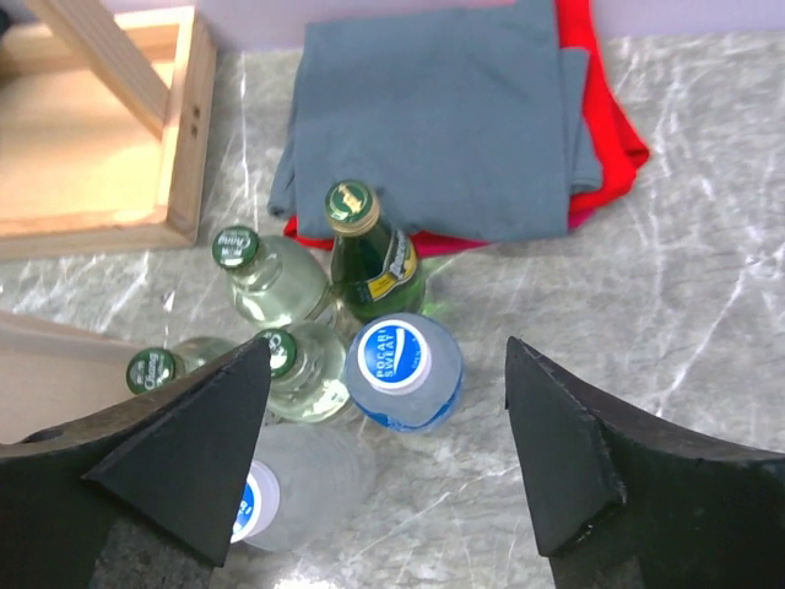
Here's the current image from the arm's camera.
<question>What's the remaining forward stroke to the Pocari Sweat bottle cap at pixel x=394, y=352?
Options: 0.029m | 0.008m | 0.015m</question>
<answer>0.029m</answer>
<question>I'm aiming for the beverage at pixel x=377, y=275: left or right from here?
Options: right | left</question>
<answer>left</answer>
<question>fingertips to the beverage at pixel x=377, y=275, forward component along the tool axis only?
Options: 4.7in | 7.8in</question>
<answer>4.7in</answer>
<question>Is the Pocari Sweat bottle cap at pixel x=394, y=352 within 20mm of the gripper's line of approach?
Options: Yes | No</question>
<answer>No</answer>
